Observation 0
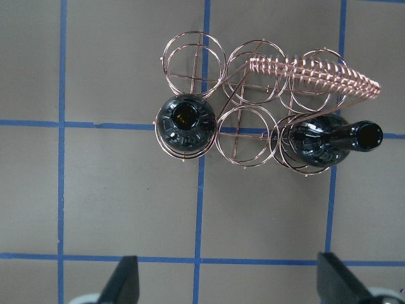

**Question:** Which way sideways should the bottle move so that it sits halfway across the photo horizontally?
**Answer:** left

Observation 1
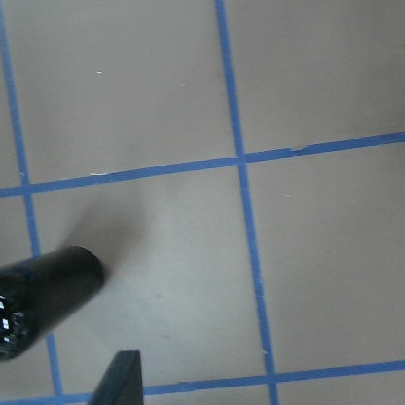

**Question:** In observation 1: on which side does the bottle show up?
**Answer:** left

